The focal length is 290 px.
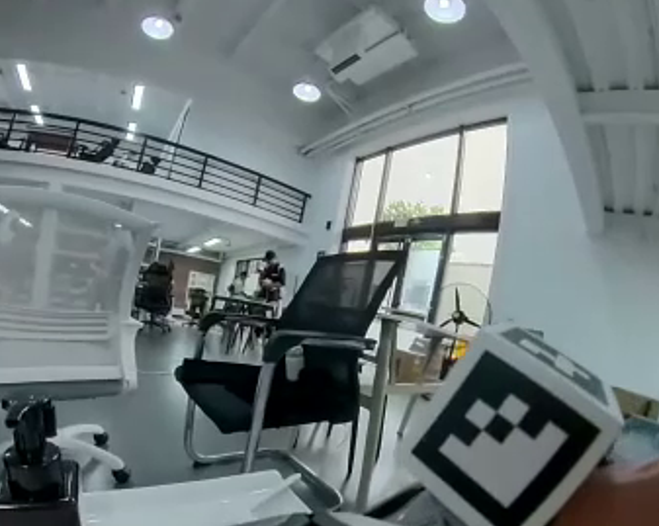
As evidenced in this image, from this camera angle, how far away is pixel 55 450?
0.131 m

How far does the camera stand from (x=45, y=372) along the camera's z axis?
51.2 centimetres

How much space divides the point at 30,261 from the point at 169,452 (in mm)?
894

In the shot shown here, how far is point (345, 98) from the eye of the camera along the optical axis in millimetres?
5404

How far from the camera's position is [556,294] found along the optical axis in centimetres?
290.8

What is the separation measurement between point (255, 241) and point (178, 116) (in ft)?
9.457

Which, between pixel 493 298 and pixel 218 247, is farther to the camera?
pixel 218 247

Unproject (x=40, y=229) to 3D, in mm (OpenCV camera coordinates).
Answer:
(-653, -131, 526)

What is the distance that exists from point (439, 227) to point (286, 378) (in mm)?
4071

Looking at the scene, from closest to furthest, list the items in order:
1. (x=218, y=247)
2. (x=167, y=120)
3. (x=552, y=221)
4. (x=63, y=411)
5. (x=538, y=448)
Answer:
(x=538, y=448)
(x=63, y=411)
(x=552, y=221)
(x=167, y=120)
(x=218, y=247)

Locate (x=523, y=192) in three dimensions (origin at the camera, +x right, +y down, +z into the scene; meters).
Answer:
(2.373, -0.989, 3.522)

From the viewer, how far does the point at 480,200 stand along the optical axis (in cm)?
414.6

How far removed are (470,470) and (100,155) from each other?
20.597 ft

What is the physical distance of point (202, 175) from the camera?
17.186 ft

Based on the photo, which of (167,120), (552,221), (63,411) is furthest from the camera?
(167,120)

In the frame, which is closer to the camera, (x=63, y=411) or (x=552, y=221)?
(x=63, y=411)

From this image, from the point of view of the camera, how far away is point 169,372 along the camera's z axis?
81.94 inches

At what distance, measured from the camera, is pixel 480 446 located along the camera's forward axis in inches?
3.38

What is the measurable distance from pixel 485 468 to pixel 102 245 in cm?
87.1

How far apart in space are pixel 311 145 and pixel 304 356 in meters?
5.664

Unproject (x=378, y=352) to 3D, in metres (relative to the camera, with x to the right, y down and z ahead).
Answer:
(0.163, 0.284, 0.921)

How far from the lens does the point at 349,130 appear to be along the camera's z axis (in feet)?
17.468

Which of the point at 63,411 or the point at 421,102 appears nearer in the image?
the point at 63,411
